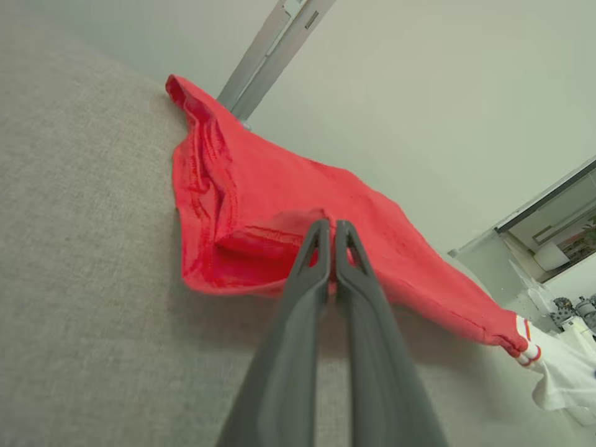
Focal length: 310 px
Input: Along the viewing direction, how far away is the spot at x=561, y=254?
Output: 402 cm
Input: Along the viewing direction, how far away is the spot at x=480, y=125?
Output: 74 cm
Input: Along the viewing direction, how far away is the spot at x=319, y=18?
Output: 54 cm
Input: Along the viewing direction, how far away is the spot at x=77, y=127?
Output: 20 cm
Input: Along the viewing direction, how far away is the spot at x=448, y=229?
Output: 103 cm
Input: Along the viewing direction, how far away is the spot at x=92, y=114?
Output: 21 cm
